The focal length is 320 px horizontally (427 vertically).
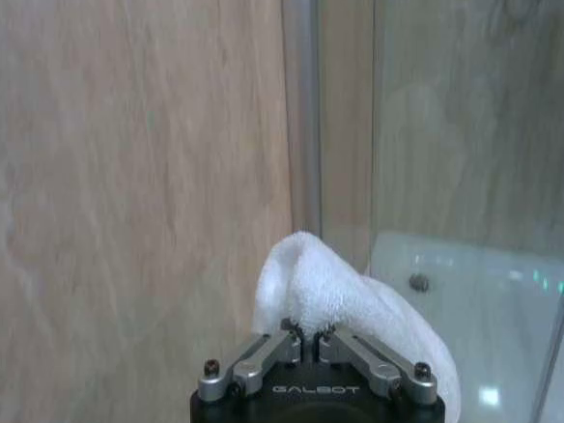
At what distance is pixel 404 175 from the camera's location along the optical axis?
1.383ft

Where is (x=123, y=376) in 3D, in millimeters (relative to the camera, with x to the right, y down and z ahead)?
(-125, 98, 248)

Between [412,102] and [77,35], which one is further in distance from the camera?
[412,102]

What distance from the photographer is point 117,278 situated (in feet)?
0.776

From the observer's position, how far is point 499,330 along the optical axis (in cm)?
41.3

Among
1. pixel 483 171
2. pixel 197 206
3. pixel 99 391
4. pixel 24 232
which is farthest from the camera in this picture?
pixel 483 171

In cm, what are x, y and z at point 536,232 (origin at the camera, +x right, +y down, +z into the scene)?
(30.3, 1.9, 36.5)

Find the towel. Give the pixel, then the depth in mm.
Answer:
(349, 311), 168 mm

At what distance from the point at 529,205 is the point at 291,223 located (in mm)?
302

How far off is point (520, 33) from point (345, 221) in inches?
10.23

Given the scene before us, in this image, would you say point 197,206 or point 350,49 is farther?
point 350,49

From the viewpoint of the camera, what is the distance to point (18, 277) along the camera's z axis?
0.184 m

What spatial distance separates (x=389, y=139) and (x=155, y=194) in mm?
298

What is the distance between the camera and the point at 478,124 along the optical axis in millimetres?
370

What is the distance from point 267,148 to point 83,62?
221 mm

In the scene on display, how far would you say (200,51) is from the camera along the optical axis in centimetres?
28.6

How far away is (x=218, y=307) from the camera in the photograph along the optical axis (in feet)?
1.131

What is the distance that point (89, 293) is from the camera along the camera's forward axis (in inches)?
8.64
